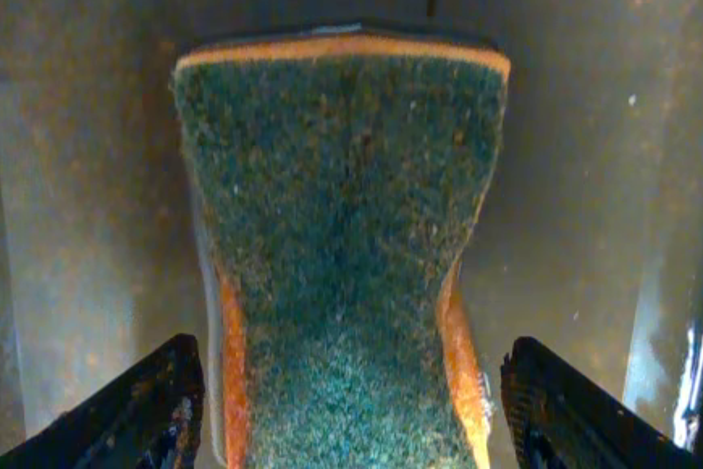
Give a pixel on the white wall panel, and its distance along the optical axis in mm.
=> I don't see the white wall panel anywhere in the frame.
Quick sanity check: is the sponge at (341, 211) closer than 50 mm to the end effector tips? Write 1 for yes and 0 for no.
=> 1
